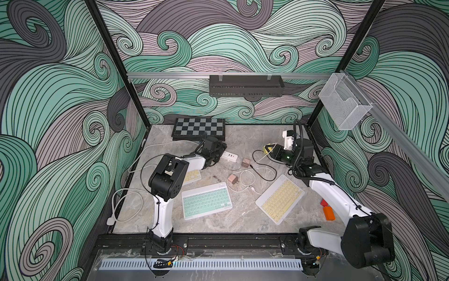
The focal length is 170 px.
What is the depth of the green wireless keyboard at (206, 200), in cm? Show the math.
Endpoints: (182, 206), (229, 195)
Physical span ≈ 24.9 cm
Span in pixels = √((229 - 182)² + (206 - 195)²) = 48 px
Distance = focal length · physical span / span in pixels = 170 · 24.9 / 48 = 88.2 cm
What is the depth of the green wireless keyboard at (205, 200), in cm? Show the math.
Endpoints: (202, 186), (208, 214)
Physical span ≈ 14.9 cm
Span in pixels = √((208 - 202)² + (214 - 186)²) = 29 px
Distance = focal length · physical span / span in pixels = 170 · 14.9 / 29 = 87.3 cm
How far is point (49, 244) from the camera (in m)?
0.557
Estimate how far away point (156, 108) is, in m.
1.176
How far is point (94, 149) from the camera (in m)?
0.759
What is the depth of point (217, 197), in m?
0.894
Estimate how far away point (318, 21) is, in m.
0.779
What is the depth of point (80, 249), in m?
0.680
